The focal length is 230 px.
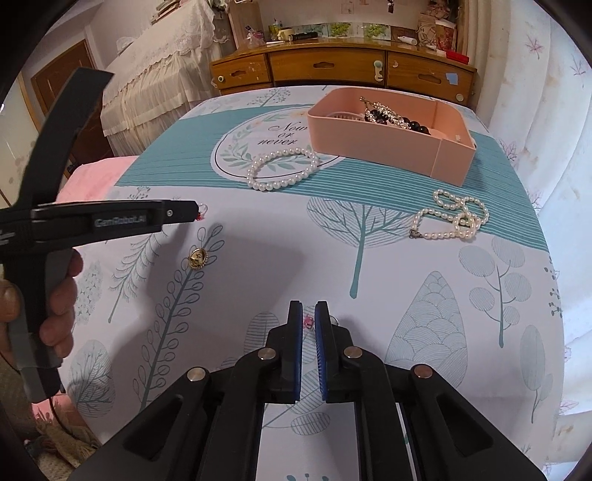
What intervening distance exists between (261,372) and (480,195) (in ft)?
0.83

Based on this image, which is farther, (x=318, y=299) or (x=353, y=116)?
(x=353, y=116)

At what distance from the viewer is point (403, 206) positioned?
0.19 metres

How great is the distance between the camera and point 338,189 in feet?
0.67

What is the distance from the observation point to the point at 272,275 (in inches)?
6.47

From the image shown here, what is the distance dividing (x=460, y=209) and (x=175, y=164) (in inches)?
14.69

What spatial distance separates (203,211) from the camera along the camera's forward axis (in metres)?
0.21

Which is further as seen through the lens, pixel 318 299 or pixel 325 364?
pixel 318 299

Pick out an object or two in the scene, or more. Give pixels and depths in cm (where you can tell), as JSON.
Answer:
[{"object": "box", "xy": [388, 148], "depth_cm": 20.0}, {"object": "red ring", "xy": [201, 213]}, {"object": "pink ring", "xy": [306, 322]}, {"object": "dark beads", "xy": [416, 126], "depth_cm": 23.0}, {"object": "small gold ring", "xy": [196, 258]}, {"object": "wooden dresser", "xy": [333, 70], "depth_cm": 68.7}]

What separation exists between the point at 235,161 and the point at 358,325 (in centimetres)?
23.3

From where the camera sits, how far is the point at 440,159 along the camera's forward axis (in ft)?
0.59

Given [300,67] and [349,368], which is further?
[300,67]

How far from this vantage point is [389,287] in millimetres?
148

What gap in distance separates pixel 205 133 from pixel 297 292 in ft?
1.11

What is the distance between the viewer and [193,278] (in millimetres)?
172

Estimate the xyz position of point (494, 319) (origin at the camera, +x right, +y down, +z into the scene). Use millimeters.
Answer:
(139, 48, 120)

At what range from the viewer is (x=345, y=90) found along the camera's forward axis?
26.1 centimetres

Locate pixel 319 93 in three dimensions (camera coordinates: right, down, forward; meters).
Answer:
(0.026, -0.313, 0.365)
